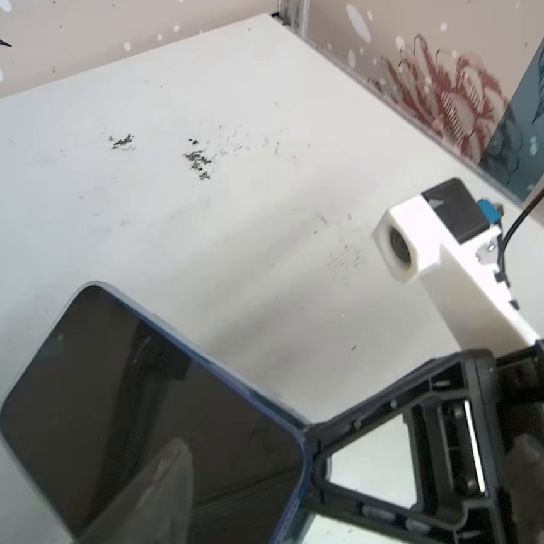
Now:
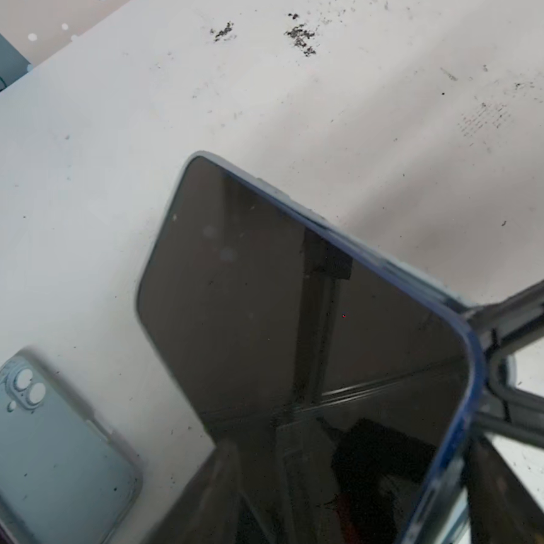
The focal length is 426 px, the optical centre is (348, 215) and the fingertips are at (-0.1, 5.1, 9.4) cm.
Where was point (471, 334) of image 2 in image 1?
[305, 443]
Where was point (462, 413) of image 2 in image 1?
[294, 497]
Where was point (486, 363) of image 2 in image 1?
[313, 463]
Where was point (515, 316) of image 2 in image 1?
[333, 431]
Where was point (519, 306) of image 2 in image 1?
[336, 424]
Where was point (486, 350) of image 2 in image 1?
[313, 454]
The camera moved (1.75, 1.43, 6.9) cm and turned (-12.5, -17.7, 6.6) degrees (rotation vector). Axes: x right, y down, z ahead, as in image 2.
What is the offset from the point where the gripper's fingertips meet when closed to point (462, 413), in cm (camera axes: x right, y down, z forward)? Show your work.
In image 1: (294, 497)
Lens distortion: small, but non-square pixels can throw off triangulation
Depth by eye ≈ 9.3 cm
Right of the camera ≈ 2.5 cm
Down from the camera ≈ 4.0 cm
Offset = (right, down, depth) − fingertips = (2.5, 4.0, 9.3) − (-0.1, 5.1, 9.4) = (2.6, -1.1, -0.1) cm
Between the fingers? maybe
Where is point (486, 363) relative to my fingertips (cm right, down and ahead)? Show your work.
In image 1: (313, 463)
Lens distortion: small, but non-square pixels can throw off triangulation
Depth by eye ≈ 9.7 cm
Right of the camera ≈ 3.1 cm
Down from the camera ≈ 3.1 cm
Offset = (right, down, depth) − fingertips = (3.1, 3.1, 9.7) − (-0.1, 5.1, 9.4) = (3.2, -2.0, 0.3) cm
Between the fingers? maybe
